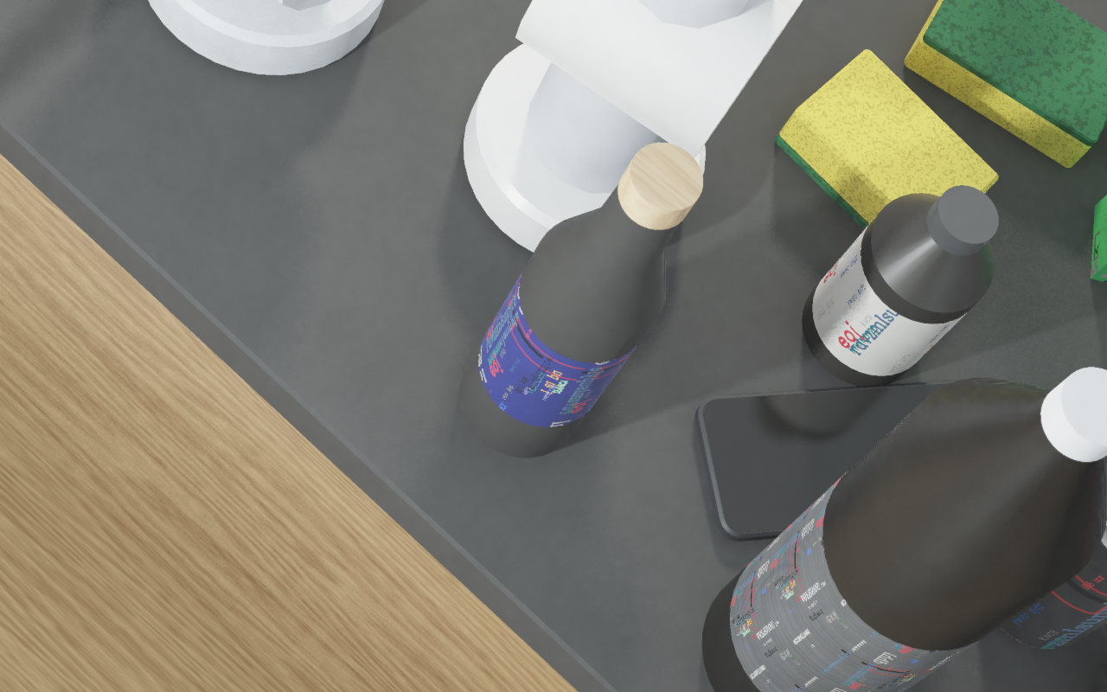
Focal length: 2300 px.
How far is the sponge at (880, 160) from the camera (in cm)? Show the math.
Actual size ≈ 6.9 cm
Endpoints: (838, 204), (930, 109)
Size in pixels = √((930 − 838)² + (204 − 109)²) = 132 px
Distance from the camera = focal length × actual size / size in pixels = 2300 × 6.9 / 132 = 120.2 cm
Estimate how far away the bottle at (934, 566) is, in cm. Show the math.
Actual size ≈ 8.6 cm
Endpoints: (861, 458), (982, 637)
Size in pixels = √((982 − 861)² + (637 − 458)²) = 216 px
Distance from the camera = focal length × actual size / size in pixels = 2300 × 8.6 / 216 = 91.6 cm
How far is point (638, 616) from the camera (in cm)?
107.3
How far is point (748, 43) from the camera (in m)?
0.993
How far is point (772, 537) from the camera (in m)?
1.105
